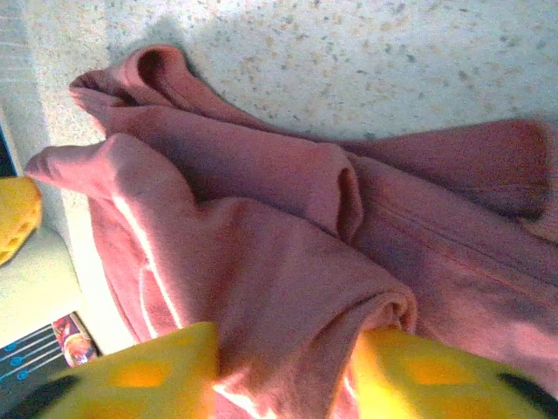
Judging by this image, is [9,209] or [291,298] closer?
[291,298]

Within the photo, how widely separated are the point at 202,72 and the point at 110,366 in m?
0.15

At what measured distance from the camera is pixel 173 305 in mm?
107

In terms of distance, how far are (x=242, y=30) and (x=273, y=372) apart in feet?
0.46

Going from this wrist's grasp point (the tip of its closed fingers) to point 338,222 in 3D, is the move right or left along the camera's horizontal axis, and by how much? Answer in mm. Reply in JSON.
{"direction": "right", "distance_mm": 20}

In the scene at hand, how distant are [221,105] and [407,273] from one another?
11.8 centimetres

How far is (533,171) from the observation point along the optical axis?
3.79 inches

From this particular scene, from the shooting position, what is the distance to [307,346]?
0.278ft

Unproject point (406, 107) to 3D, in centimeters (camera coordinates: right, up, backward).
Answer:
(4.3, 3.6, -11.6)

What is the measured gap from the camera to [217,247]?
0.379ft

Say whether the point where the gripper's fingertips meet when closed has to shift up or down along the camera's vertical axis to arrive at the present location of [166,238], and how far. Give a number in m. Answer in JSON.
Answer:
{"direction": "up", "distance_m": 0.026}

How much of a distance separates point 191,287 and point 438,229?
3.14 inches

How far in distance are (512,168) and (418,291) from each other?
0.05 metres

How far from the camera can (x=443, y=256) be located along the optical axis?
0.11 meters

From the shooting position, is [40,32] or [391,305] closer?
[391,305]

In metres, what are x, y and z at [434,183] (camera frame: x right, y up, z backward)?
(0.051, 0.010, -0.113)

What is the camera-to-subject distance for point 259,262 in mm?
111

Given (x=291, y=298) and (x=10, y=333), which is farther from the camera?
(x=10, y=333)

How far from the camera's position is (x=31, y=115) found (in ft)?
1.28

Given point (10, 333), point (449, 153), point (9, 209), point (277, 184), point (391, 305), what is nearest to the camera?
point (391, 305)

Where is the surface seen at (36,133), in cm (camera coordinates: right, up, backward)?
(-29.2, 9.5, -40.4)

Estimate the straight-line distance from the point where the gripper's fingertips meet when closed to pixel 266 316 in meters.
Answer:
0.008

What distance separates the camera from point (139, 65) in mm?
181

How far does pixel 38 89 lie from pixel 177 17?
0.26 metres

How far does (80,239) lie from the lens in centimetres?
41.7

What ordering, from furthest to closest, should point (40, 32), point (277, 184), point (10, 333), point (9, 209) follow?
point (10, 333), point (40, 32), point (9, 209), point (277, 184)

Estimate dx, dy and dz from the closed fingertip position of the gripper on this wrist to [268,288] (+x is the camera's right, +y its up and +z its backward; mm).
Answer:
(-5, 12, -10)
